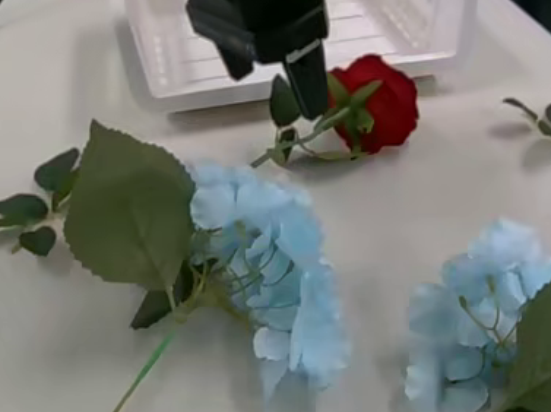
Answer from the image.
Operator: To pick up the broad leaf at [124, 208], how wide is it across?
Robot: 7.4 centimeters.
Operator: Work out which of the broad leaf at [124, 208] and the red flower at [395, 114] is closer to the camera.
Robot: The broad leaf.
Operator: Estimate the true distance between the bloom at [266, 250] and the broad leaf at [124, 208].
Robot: 9.0 centimeters.
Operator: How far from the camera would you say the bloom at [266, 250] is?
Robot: 36.3 centimeters.
